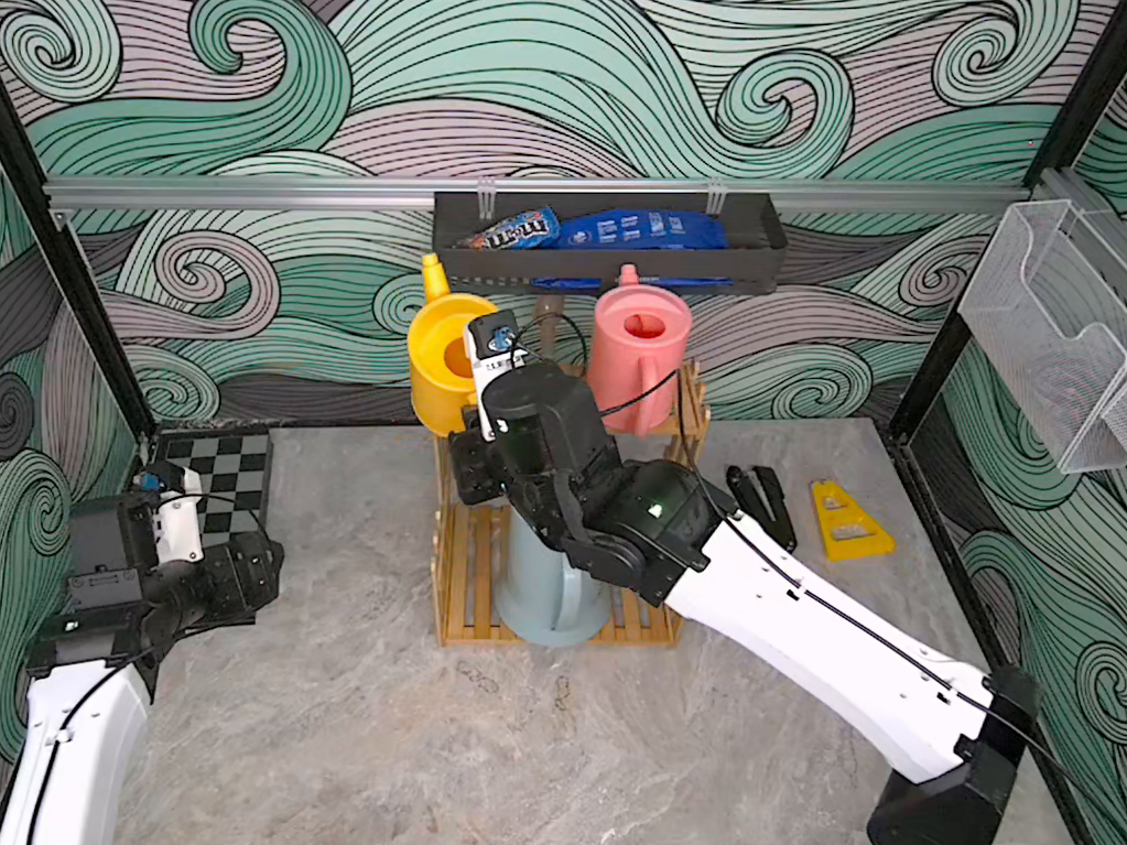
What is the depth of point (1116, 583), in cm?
86.4
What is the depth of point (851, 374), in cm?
121.2
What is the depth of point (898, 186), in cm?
97.2
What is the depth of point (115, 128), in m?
0.93
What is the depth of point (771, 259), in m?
0.91
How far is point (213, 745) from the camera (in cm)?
91.4
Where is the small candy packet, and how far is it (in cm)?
(531, 229), 93.4 cm
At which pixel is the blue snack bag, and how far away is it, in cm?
(609, 229), 94.3 cm
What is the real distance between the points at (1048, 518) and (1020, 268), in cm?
31.3
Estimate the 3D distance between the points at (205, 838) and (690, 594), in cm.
63.1
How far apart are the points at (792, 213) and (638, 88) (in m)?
0.27
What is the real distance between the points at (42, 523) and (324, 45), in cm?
66.3
